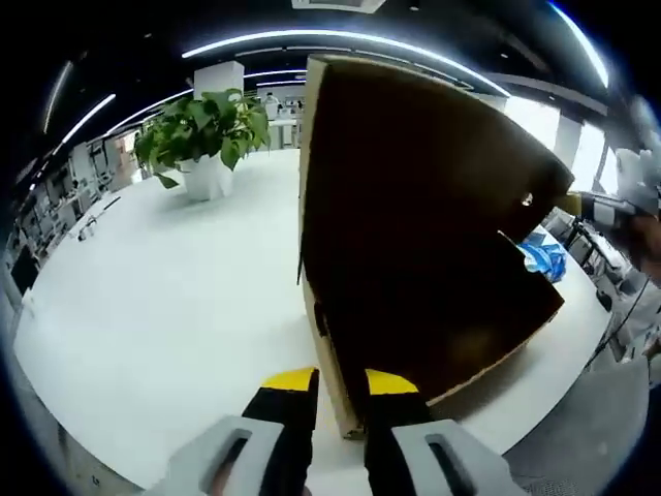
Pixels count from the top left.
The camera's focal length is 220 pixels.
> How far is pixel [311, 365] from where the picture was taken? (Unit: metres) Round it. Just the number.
0.20
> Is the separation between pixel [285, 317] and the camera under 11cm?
No
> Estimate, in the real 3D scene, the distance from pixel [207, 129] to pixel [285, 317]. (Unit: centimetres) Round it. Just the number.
42
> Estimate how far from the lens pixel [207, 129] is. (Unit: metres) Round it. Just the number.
0.33
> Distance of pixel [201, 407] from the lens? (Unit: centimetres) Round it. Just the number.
15
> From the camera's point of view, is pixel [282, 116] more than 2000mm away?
Yes
